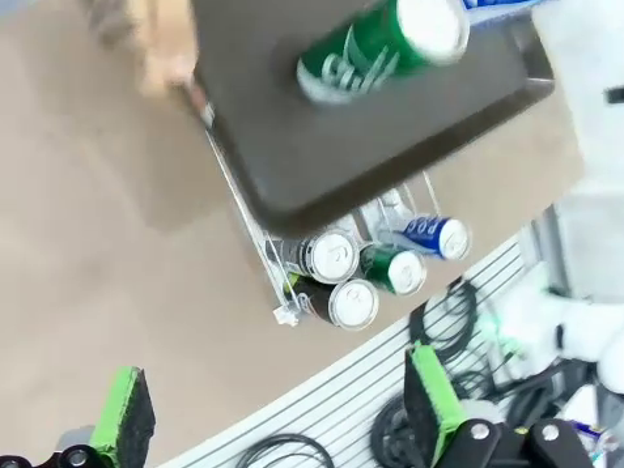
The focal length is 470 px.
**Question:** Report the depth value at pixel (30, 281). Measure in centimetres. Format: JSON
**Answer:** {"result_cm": 47}

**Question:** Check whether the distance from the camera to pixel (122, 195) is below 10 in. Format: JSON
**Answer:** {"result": false}

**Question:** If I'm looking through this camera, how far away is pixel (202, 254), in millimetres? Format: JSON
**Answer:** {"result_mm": 556}

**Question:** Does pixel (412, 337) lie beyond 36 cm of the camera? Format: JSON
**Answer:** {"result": true}

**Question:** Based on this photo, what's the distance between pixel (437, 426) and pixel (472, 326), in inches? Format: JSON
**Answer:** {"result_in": 35}

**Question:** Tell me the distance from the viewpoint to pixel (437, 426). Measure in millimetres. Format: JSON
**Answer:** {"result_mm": 109}

